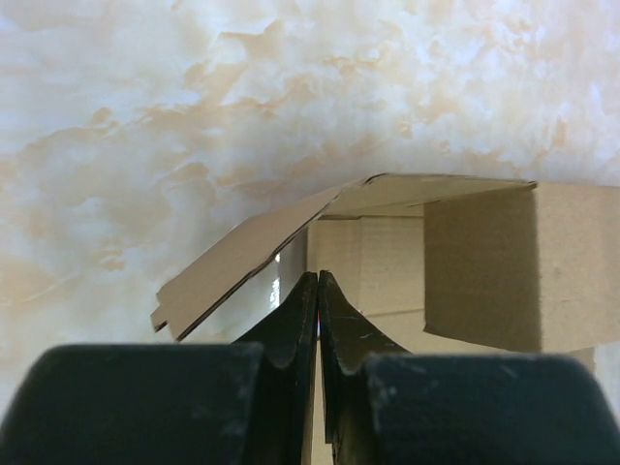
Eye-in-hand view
The spot at (36, 121) — depth? I need it in cm. Digits only.
12.6

The spot at (405, 165) — depth? I need it in cm. Digits only.
19.7

The spot at (427, 123) — depth? I need it in cm. Digits only.
20.3

